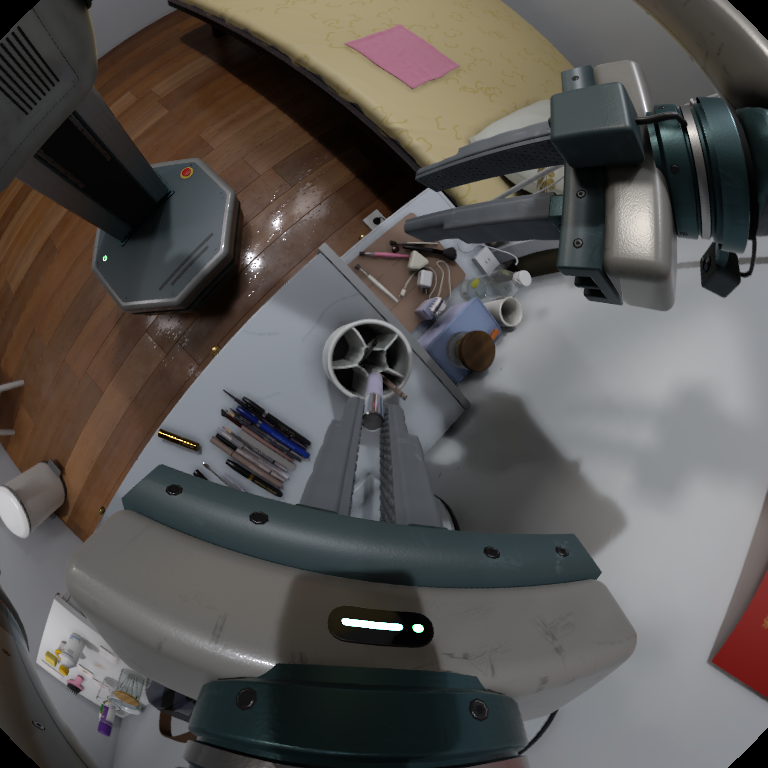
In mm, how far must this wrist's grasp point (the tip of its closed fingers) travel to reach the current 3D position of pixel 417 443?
61

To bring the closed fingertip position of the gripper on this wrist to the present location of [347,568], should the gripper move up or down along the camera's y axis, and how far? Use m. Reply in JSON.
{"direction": "down", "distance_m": 0.016}

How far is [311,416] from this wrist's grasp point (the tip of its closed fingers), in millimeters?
303

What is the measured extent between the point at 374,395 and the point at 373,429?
0.037 metres

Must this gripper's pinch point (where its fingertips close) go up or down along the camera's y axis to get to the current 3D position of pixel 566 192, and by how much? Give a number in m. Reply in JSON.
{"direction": "up", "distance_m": 0.104}

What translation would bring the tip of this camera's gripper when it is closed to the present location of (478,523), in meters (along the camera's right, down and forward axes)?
(0.130, 0.159, 0.156)

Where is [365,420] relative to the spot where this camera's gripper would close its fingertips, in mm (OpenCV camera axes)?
(-4, 1, -7)

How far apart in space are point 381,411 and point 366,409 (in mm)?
10

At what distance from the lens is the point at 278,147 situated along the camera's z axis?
1024mm

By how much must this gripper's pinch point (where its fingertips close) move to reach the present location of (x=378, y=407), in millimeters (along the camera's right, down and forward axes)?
(4, -7, 3)

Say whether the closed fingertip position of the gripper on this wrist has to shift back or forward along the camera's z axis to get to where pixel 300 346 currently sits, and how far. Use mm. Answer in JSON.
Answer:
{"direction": "forward", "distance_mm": 261}

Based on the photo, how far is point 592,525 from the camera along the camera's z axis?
0.244 meters

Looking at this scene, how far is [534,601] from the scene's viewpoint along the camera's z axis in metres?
0.052

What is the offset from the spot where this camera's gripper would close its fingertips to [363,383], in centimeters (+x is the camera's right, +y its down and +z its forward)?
(-2.0, -2.3, 20.8)

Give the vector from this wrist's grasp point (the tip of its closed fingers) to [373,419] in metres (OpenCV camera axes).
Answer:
(0.001, 0.001, -0.007)

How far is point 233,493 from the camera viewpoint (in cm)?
7.0

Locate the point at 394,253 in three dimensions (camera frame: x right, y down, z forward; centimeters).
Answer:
(2.5, -30.5, 68.2)

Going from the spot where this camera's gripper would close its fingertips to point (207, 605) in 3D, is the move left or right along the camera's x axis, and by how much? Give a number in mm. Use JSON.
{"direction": "left", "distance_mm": 23}

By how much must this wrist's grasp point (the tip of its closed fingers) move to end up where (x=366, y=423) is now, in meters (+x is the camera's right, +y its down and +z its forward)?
(-0.004, 0.003, -0.006)
